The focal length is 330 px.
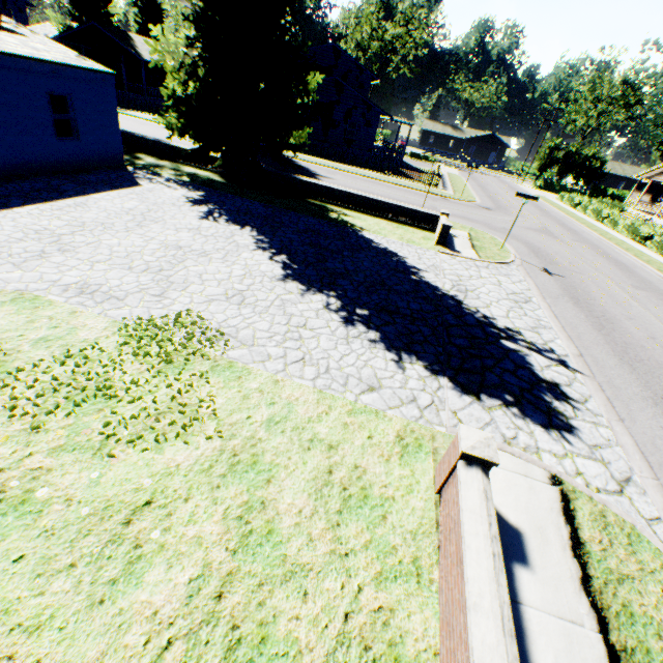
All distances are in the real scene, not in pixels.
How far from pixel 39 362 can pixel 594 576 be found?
311 inches

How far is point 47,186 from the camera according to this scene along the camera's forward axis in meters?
11.1

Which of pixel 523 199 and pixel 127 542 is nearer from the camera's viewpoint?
pixel 127 542

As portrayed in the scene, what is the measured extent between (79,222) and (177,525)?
31.0 feet

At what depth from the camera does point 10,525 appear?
10.7 ft

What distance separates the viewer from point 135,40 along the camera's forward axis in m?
37.8

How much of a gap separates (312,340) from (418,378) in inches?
88.1

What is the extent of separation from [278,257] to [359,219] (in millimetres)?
7086

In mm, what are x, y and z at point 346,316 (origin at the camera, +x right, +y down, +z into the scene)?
(358, -358, 7902)

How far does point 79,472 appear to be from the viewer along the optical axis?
379 centimetres

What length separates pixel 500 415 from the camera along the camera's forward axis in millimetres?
5945

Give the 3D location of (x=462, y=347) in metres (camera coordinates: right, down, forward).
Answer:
(3.05, 0.37, 7.73)

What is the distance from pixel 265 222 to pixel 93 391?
9.30 metres

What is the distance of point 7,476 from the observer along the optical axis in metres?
3.62

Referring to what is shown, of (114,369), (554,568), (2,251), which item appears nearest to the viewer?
(554,568)

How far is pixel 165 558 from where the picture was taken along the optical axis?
3285 mm

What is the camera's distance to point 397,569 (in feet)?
11.9

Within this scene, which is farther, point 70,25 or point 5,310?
point 70,25

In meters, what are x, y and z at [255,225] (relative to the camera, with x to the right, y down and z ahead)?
(-2.76, -3.85, 12.02)

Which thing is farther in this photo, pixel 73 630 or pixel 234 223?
pixel 234 223

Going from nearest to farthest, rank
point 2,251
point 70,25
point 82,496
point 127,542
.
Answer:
point 127,542, point 82,496, point 2,251, point 70,25

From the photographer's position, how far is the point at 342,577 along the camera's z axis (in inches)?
136

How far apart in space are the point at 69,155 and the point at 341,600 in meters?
17.1
